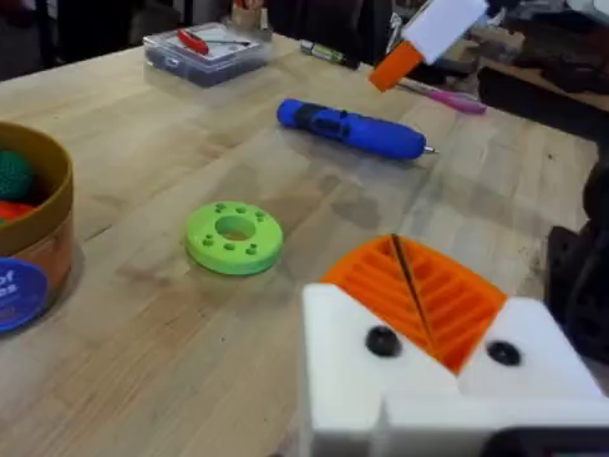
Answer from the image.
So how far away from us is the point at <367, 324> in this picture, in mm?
Maybe 115mm.
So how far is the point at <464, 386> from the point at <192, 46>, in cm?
Around 72.7cm, point to point.
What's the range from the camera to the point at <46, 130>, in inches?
Roughly 20.5in.
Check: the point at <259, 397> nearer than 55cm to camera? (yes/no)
Yes
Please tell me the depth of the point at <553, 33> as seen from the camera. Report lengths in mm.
The point at <553, 33> sits about 1854mm away.
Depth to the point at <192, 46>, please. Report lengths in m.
It's 0.719m away.
